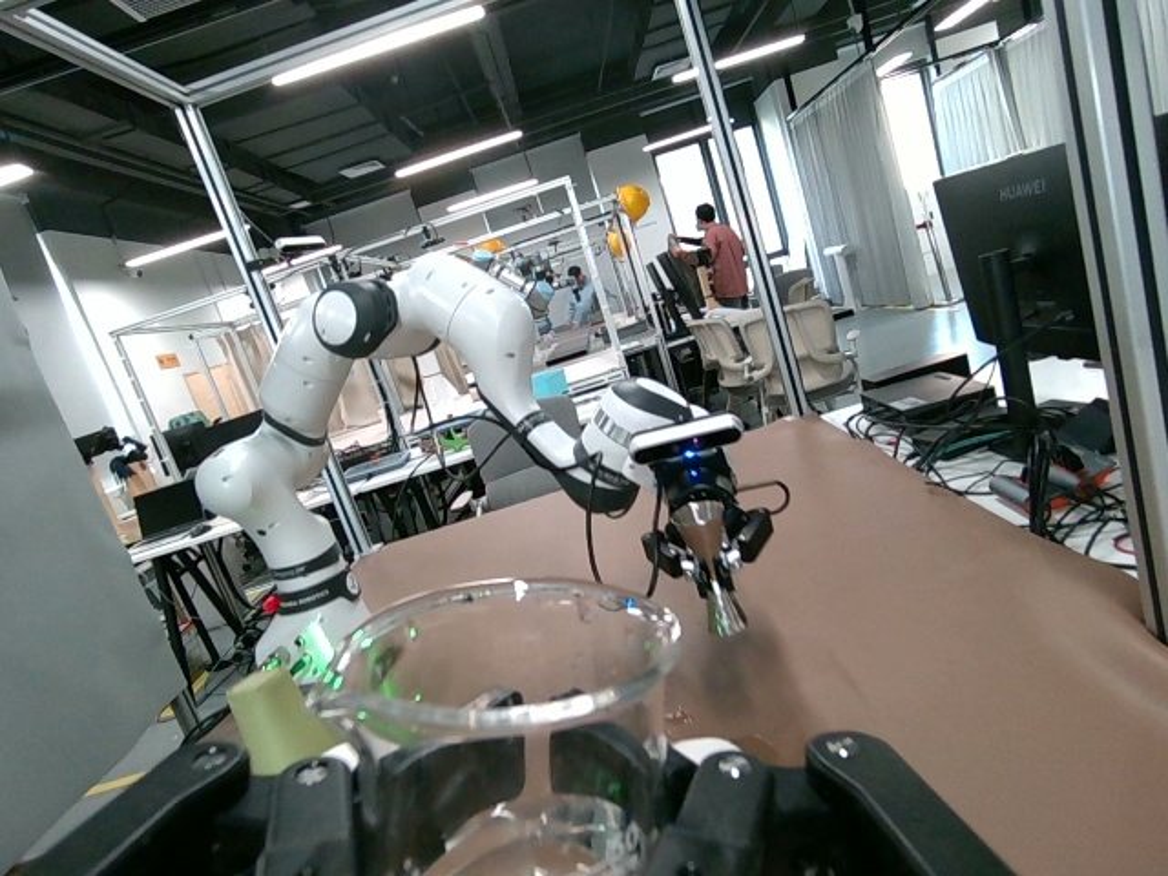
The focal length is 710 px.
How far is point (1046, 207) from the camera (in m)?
1.004
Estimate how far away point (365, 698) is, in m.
0.106
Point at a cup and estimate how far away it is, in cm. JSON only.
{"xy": [464, 756], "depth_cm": 9.9}
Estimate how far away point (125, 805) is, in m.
0.091
